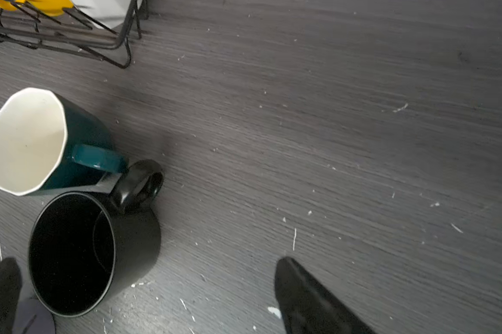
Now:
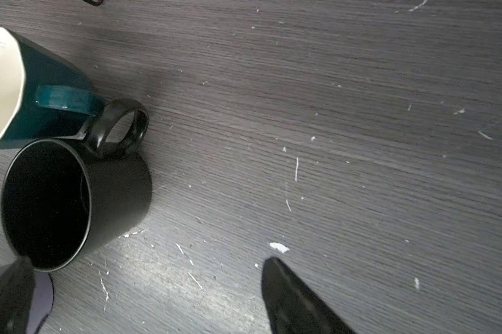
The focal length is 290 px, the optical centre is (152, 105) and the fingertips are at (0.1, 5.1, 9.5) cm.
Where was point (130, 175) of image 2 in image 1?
[145, 230]
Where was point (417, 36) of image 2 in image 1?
[399, 134]
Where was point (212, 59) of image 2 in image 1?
[223, 129]
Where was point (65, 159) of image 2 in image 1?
[87, 210]
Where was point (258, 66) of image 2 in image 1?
[264, 141]
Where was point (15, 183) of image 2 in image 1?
[43, 229]
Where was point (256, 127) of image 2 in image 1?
[259, 196]
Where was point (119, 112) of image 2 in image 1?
[142, 173]
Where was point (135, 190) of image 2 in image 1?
[147, 244]
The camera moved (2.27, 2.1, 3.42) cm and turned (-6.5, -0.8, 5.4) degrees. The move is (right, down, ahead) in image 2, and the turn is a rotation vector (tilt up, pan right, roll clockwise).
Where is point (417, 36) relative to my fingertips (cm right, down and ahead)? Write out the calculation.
In image 1: (399, 134)
Lens distortion: small, but non-square pixels can throw off triangulation
Estimated depth ≈ 20.2 cm
Right of the camera ≈ 18.6 cm
Down from the camera ≈ -4.5 cm
Offset = (right, down, depth) − fingertips = (18.6, -4.5, 20.2) − (0.1, 5.1, 9.5) = (18.5, -9.6, 10.7) cm
Between the fingers? no
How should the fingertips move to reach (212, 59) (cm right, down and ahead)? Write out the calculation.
In image 1: (223, 129)
Lens distortion: small, but non-square pixels can throw off triangulation
Estimated depth ≈ 25.8 cm
Right of the camera ≈ 5.4 cm
Down from the camera ≈ -3.8 cm
Offset = (right, down, depth) − fingertips = (5.4, -3.8, 25.8) − (0.1, 5.1, 9.5) = (5.3, -8.9, 16.3) cm
Between the fingers? no
